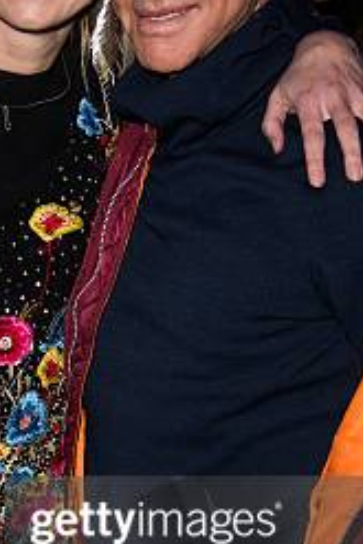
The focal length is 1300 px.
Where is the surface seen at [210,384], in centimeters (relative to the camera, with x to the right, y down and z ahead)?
(3, 12, 143)

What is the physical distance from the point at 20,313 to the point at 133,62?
15.7 inches

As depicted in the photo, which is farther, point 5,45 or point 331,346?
point 5,45

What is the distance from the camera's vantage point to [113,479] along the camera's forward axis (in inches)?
59.9

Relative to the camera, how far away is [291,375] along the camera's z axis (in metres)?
1.42

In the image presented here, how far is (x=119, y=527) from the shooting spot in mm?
1554

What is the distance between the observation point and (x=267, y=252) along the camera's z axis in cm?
139

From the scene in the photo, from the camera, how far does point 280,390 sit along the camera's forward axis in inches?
56.1

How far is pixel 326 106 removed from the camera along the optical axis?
1.39m

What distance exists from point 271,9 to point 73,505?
645 millimetres

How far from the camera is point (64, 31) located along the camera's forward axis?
5.69 ft

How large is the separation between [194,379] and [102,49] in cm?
58

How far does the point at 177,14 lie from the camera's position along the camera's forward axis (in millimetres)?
1480

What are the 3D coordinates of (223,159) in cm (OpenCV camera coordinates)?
(5, -12, 144)

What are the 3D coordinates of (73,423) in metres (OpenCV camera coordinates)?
(-0.13, 0.19, 1.59)

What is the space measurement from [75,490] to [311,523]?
32 cm

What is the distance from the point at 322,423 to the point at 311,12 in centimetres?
53

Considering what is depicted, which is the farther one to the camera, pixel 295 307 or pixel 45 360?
pixel 45 360

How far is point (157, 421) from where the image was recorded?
1.46 meters

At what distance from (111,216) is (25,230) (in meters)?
0.14

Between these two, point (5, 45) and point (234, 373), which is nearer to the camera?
point (234, 373)
